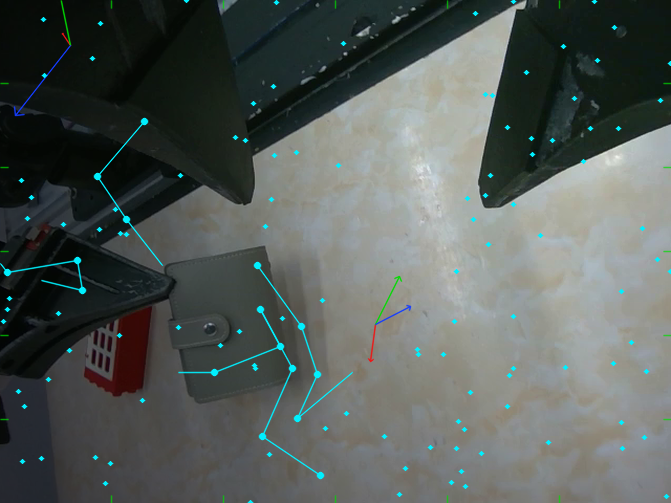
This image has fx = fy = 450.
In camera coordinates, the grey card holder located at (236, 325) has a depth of 13 in.
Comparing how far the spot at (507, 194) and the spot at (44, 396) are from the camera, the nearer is the spot at (507, 194).
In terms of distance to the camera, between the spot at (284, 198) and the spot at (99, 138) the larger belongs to the spot at (99, 138).
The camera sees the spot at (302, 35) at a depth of 15 in.
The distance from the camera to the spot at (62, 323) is 13 in.
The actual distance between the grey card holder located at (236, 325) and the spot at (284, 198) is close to 5 in.
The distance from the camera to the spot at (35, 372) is 13 in.
